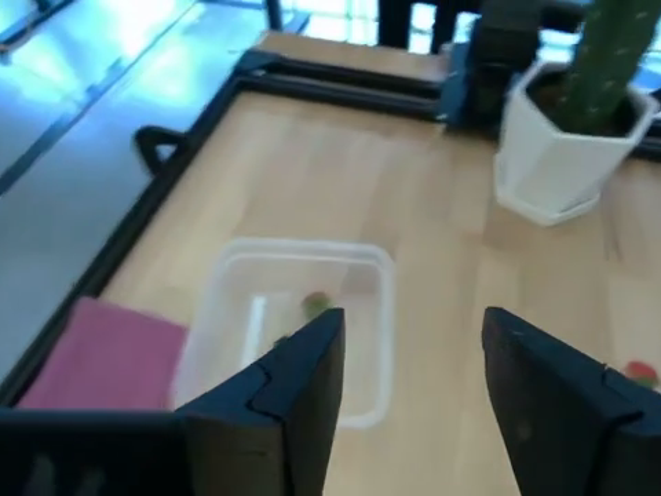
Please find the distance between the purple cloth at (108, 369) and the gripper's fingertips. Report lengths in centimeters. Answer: 39 cm
